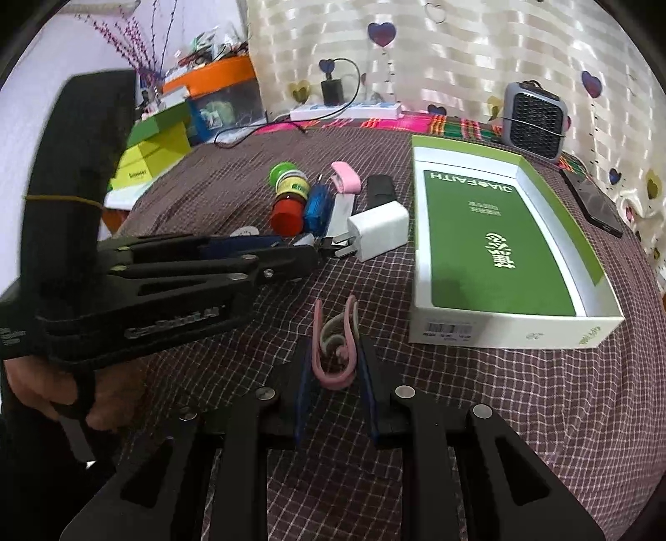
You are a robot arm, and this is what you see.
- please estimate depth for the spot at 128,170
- 43.5 centimetres
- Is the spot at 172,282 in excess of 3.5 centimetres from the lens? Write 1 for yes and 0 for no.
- 1
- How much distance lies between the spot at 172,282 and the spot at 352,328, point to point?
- 8.1 centimetres
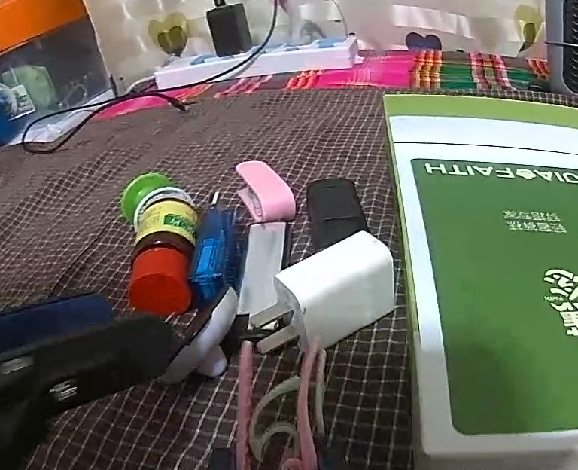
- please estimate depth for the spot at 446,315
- 16.9 centimetres
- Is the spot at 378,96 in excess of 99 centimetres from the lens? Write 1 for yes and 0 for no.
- 0
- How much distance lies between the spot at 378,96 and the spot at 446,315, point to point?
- 28.4 centimetres
